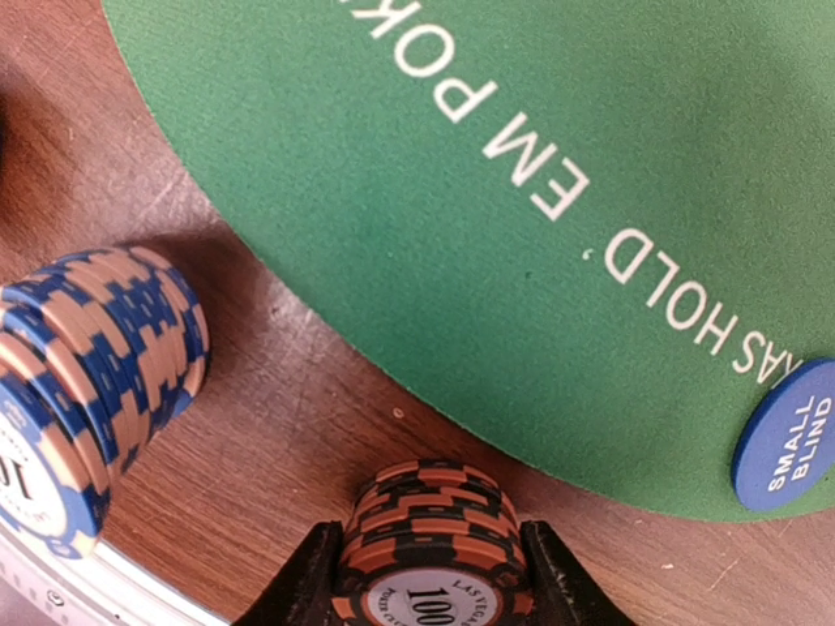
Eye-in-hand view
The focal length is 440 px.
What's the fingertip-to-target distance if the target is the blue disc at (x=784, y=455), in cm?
9.8 centimeters
